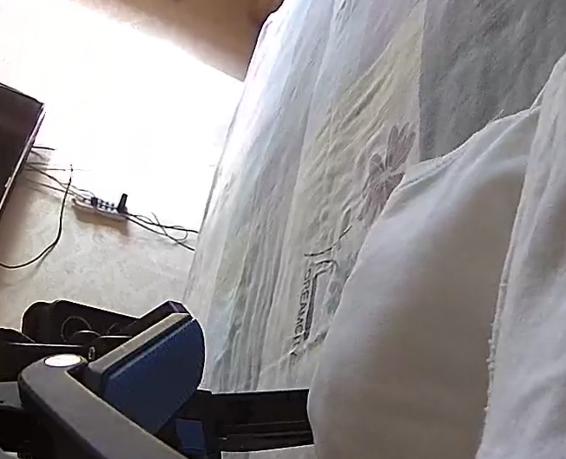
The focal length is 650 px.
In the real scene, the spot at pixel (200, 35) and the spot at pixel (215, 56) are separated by 0.4 ft, point to point.
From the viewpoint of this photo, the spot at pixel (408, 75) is 2.0 ft away.
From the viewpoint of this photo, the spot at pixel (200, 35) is 9.3 ft away.
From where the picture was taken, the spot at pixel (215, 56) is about 9.2 ft away.
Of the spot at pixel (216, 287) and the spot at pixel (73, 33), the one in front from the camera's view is the spot at pixel (216, 287).
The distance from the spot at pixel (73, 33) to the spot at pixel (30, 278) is 3.5 ft.
